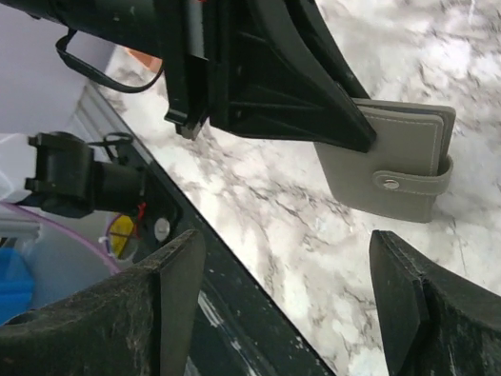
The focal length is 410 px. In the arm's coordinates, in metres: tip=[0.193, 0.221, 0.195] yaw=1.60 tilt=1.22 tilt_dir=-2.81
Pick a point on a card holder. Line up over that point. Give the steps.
Card holder: at (389, 180)
Where the gripper would land: (457, 259)
Error right in the picture ≈ -0.010 m
Error up in the picture ≈ 0.042 m
Picture right, in the arm's axes = (cos(yaw), sin(yaw)) = (cos(1.60), sin(1.60)) = (-0.029, 1.000)
Picture up, in the arm's axes = (-sin(yaw), cos(yaw)) = (-1.000, -0.029)
Move = error right × picture right + error up × picture up = -0.010 × (-0.029, 1.000) + 0.042 × (-1.000, -0.029) = (-0.042, -0.011) m
Goal = tip + move = (0.193, 0.221) + (-0.042, -0.011) = (0.151, 0.210) m
Distance to move = √((-0.042)² + (-0.011)²) = 0.043 m
Lined up before moving (within 0.02 m)? 0.043 ≥ 0.02, so no
